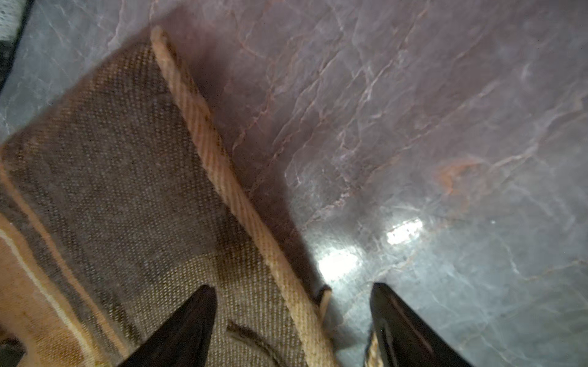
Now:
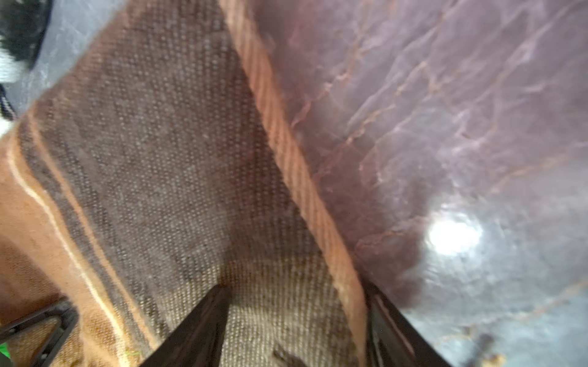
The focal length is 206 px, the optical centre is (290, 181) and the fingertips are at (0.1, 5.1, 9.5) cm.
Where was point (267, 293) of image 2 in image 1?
[219, 280]
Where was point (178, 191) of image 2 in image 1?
[138, 208]
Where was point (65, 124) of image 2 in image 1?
[35, 164]
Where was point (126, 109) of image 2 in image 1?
[92, 148]
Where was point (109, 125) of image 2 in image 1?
[77, 161]
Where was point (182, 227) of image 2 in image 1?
[143, 238]
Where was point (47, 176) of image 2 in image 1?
[14, 210]
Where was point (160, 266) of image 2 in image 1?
[127, 274]
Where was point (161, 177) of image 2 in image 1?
[123, 198]
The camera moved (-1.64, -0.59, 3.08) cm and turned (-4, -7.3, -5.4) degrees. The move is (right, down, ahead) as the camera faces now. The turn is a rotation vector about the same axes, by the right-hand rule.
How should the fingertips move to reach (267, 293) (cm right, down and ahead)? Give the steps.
Same point in image 1: (219, 280)
Lens distortion: small
Corrected for the turn = (219, 280) rotated by (4, 7.3, 5.4) degrees = (241, 254)
Shift in y = 254 - 293 = -39 px
Pixels from centre = 254 - 181 = 73 px
Depth = (focal length × move down - pixels from centre × move ahead) / shift = (206 × (-0.59) - 73 × 3.08) / (-39) = (-121.54 - 224.84) / (-39) = -346.38 / (-39) = 8.9 cm
Right of the camera ≈ -1.0 cm
Down from the camera ≈ 4.5 cm
Offset = (right, down, depth) - fingertips = (-1.0, 4.5, 8.9) - (0.1, 5.1, 9.5) = (-1.1, -0.6, -0.6) cm
Is that point where the fingertips would close? yes
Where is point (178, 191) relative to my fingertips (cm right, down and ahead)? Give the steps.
Same point in image 1: (138, 208)
Lens distortion: small, but non-square pixels can throw off triangulation
Depth by eye ≈ 8.1 cm
Right of the camera = (x - centre x) × depth / focal length = (178 - 290) × 8.1 / 206 = -4.4 cm
Down from the camera = (y - centre y) × depth / focal length = (191 - 181) × 8.1 / 206 = 0.4 cm
Offset = (right, down, depth) - fingertips = (-4.4, 0.4, 8.1) - (0.1, 5.1, 9.5) = (-4.5, -4.7, -1.4) cm
Is that point where the fingertips would close? no
